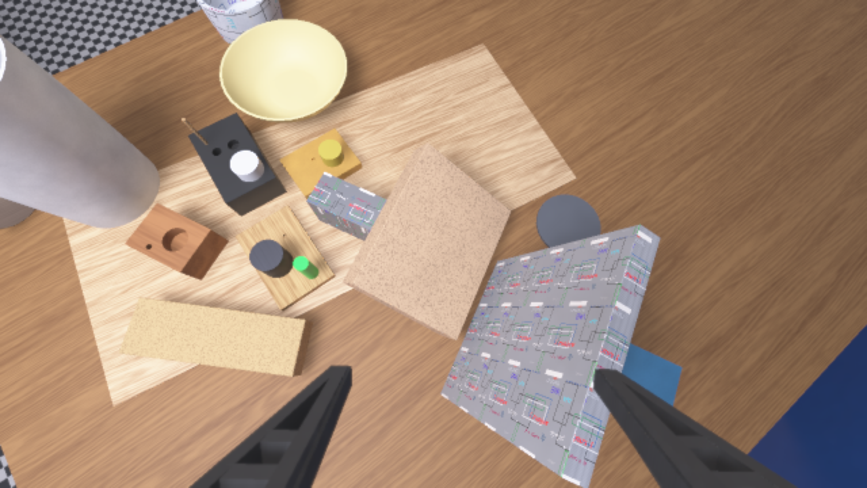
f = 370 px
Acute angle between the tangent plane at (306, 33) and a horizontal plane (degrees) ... 60
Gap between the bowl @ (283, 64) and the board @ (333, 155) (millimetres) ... 25
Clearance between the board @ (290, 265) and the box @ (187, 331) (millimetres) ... 8
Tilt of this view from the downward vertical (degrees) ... 17
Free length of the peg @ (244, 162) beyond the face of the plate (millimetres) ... 18
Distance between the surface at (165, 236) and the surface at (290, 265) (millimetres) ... 139
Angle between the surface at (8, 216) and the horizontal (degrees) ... 89
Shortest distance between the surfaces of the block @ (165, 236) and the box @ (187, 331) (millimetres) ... 31
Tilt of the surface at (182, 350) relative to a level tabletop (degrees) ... 0
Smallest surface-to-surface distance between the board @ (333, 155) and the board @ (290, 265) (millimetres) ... 23
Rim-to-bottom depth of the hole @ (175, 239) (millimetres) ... 16
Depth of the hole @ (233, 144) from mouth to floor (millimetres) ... 9
